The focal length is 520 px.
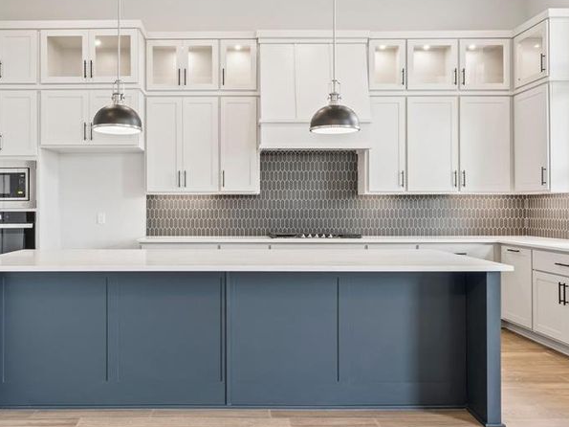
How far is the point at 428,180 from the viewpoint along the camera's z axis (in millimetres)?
5474

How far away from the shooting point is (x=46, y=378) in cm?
290

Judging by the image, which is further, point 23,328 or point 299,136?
point 299,136

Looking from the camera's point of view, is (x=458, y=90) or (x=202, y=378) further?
(x=458, y=90)

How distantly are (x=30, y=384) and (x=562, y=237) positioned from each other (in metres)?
4.78

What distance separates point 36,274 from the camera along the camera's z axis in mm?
2875

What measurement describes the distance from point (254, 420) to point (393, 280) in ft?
3.65

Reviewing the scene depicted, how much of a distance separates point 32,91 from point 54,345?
292cm

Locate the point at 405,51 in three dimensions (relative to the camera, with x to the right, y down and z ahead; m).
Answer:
(1.22, -1.65, 5.37)

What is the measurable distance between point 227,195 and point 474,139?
2.60 metres

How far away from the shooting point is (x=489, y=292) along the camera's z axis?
9.59ft

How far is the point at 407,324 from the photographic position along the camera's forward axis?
3111 mm

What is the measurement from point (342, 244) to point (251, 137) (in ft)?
4.61

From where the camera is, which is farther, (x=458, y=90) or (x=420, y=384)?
(x=458, y=90)

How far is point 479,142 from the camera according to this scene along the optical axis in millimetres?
5498

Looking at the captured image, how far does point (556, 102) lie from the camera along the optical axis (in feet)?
16.3

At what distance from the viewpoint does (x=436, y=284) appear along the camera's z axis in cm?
314

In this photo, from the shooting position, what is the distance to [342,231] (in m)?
5.72

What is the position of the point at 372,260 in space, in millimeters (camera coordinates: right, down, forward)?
(483, 262, 2978)

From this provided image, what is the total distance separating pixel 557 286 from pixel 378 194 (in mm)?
1877

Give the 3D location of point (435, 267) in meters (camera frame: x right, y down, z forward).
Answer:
(0.77, 0.27, 2.78)
